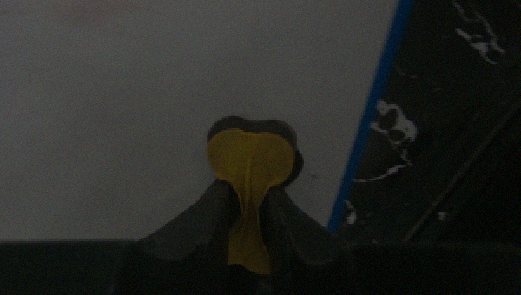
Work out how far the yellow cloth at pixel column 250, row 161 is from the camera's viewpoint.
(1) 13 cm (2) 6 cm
(1)
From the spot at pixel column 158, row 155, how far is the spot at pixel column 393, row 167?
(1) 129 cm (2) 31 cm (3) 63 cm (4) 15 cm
(4)
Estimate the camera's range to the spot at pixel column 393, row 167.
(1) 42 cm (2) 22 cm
(2)
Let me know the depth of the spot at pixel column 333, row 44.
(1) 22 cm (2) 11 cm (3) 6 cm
(1)
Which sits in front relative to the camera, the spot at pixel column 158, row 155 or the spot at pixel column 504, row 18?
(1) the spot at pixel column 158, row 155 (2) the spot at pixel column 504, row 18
(1)
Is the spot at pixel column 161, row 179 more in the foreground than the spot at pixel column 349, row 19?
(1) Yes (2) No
(1)
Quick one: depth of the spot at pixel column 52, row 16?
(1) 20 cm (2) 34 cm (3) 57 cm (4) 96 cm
(1)
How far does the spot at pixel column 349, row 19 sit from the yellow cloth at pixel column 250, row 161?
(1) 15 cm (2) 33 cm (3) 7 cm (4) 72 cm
(1)
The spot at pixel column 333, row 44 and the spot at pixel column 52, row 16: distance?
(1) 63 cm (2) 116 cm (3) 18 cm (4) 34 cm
(3)
